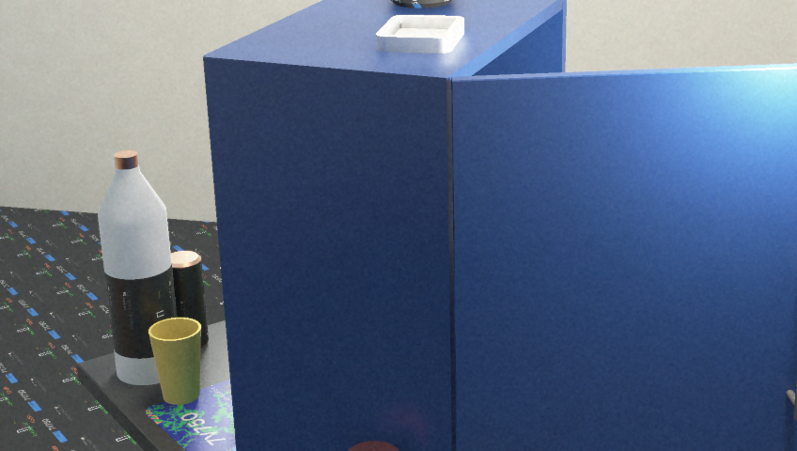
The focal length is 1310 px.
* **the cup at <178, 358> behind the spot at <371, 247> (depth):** 41cm.
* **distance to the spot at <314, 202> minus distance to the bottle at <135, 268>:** -43cm.
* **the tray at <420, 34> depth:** 131cm.
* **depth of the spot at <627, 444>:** 130cm.
